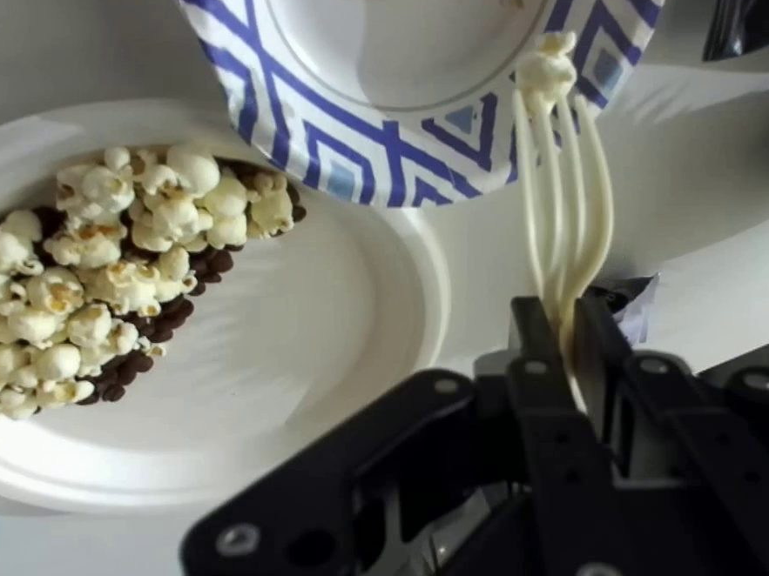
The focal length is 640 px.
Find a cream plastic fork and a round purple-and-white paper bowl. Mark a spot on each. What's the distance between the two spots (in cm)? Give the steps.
Cream plastic fork: pixel (561, 284), depth: about 17.1 cm
Round purple-and-white paper bowl: pixel (406, 154), depth: about 22.8 cm
Offset in the image plane: about 6.4 cm
Depth offset = 22.8 - 17.1 = 5.7 cm
Straight-line distance = sqrt(offset in the image plane^2 + depth offset^2) = sqrt(6.4^2 + 5.7^2) = 8.6 cm
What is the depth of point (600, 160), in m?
0.177
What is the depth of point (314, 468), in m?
0.097
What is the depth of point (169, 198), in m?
0.212
